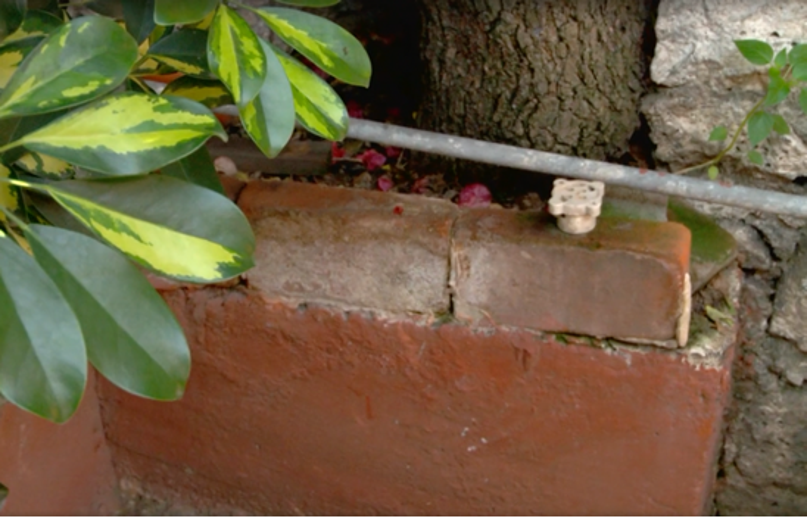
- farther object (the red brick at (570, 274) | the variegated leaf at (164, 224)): red brick
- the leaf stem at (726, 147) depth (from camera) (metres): 1.25
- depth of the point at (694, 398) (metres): 1.27
